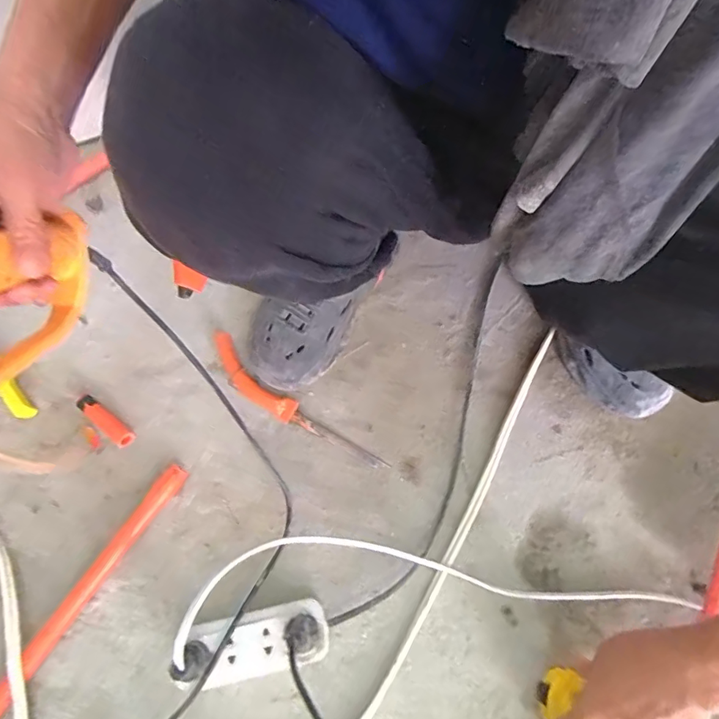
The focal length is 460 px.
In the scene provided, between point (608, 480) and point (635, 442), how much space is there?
0.058 m

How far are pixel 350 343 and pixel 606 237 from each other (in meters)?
0.401

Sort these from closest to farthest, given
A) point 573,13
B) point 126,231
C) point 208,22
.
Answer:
point 573,13 → point 208,22 → point 126,231

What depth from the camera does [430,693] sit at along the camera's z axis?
19.14 inches

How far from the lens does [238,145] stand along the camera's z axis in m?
0.256

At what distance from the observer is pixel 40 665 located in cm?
50.4

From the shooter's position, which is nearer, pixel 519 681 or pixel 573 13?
pixel 573 13

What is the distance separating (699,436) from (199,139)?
2.035 feet

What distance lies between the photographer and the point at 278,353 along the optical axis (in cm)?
56.7

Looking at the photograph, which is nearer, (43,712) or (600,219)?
(600,219)

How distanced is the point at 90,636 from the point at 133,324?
0.368 meters

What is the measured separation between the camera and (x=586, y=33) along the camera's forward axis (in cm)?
15.1

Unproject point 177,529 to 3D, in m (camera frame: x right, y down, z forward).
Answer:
(-0.216, 0.201, 0.551)

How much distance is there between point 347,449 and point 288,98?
405 millimetres

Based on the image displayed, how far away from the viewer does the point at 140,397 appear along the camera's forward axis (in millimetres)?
597

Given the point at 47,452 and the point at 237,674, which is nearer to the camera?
the point at 237,674

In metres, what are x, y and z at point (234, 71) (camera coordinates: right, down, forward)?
(-0.063, -0.146, 0.236)

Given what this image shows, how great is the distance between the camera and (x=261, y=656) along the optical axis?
18.97 inches

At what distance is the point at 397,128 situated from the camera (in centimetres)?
29.4

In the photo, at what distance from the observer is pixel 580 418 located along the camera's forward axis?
0.571 m

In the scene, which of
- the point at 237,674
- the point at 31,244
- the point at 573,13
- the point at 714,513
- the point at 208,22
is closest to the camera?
the point at 573,13

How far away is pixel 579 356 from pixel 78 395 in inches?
24.96

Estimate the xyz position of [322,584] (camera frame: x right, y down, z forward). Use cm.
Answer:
(-4.1, 25.0, 51.7)
